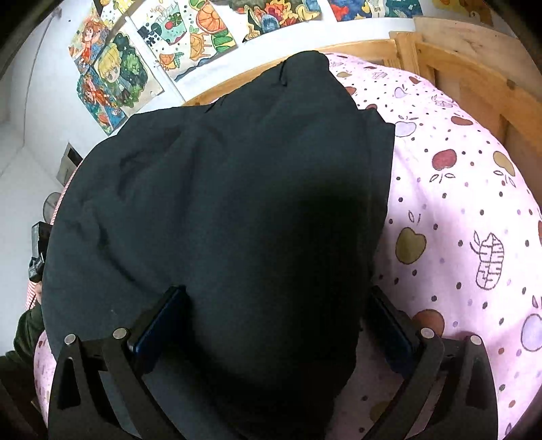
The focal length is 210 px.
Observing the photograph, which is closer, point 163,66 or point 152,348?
point 152,348

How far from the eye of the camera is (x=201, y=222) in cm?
10.6

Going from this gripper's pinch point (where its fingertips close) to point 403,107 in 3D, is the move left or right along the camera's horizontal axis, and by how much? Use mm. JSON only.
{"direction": "right", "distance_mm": 91}

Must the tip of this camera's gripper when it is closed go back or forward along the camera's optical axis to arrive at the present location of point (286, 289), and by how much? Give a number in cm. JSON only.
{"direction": "back", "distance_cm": 4.9}

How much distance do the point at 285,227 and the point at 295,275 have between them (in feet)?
0.069

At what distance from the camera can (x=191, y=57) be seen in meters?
0.446

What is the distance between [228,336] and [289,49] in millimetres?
625

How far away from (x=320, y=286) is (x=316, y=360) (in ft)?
0.102

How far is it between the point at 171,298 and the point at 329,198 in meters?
0.087

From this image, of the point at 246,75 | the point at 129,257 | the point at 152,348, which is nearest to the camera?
the point at 152,348

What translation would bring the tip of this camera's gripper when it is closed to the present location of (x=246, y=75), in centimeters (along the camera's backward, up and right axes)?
(-31.6, 44.5, -6.9)

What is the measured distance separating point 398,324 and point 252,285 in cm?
6.2

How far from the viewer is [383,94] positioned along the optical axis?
0.123 m

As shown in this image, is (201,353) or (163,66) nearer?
(201,353)

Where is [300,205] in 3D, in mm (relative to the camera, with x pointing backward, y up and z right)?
(-92, 10, 13)

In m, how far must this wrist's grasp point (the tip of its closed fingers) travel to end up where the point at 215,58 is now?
0.654

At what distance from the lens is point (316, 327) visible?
0.244 feet

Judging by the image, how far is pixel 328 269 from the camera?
0.081m

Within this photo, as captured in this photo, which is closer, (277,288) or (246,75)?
(277,288)

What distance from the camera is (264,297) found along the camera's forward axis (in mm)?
81

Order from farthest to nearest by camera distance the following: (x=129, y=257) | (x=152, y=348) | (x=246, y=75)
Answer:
(x=246, y=75) > (x=129, y=257) > (x=152, y=348)

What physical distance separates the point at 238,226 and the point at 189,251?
1.28 inches

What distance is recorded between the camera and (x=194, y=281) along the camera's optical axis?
0.097 m

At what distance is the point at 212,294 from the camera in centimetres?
8.9

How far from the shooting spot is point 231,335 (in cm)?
7.9

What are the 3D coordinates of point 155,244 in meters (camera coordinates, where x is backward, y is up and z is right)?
(-0.113, -0.009, -0.071)

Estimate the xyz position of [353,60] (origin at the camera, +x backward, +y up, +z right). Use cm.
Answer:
(-19.5, 22.6, 11.0)
